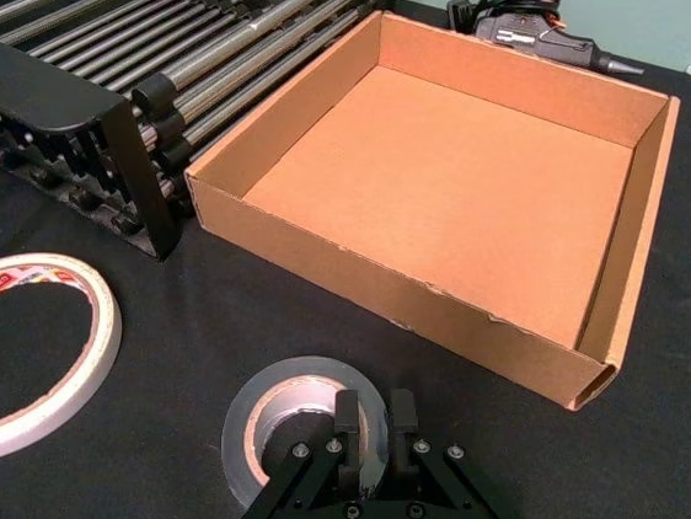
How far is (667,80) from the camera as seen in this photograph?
0.36m

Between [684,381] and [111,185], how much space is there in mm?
282

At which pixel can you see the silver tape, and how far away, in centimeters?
(290, 428), 18.8 centimeters

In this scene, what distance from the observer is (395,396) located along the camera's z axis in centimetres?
17.2

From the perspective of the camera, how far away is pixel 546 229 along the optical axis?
0.860 ft

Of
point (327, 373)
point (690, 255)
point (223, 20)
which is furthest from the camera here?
point (223, 20)

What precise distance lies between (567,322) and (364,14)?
24.2 centimetres

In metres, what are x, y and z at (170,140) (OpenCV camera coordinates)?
(-0.081, -0.055, 0.225)

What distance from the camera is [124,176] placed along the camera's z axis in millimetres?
199

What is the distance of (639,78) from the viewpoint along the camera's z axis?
0.36 meters

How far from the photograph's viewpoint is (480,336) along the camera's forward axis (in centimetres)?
19.7

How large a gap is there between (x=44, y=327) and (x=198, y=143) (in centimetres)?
11.2

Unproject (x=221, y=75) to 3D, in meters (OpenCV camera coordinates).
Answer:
(-0.060, -0.090, 0.237)

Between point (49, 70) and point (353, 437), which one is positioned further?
point (49, 70)

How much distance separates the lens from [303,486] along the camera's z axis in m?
0.14

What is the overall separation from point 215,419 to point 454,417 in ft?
0.32

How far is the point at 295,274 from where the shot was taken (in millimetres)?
241

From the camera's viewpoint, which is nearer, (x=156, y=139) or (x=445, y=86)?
(x=156, y=139)
